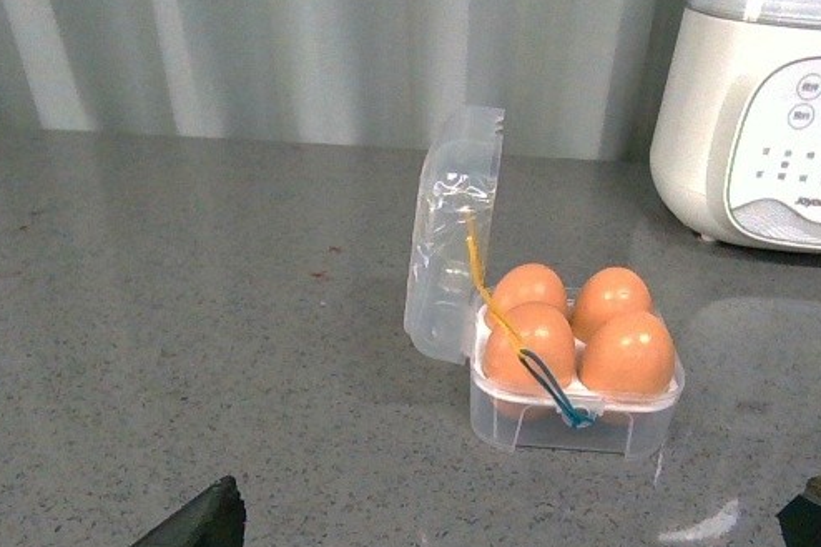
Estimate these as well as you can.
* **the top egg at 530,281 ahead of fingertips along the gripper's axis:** 233 mm
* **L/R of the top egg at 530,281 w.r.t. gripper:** right
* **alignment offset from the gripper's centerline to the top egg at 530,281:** right: 30 mm, down: 63 mm
